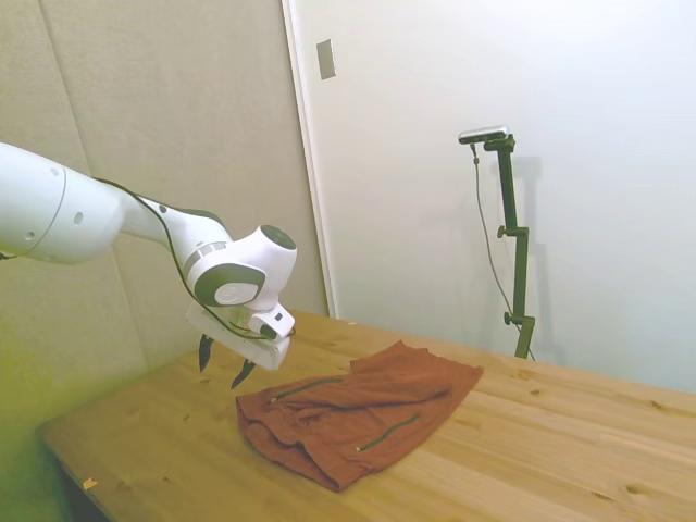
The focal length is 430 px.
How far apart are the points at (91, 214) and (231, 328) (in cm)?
36.6
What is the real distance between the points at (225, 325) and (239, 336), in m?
0.033
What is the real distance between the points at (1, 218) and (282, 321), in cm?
44.2
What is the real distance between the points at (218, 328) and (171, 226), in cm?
21.8
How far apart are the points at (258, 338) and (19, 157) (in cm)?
46.0
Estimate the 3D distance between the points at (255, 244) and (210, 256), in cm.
7.1
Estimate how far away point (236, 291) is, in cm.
65.5
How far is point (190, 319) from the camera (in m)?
0.795
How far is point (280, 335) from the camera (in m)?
0.743
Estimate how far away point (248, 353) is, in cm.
79.1
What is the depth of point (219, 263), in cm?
62.9
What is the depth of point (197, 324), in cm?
79.6
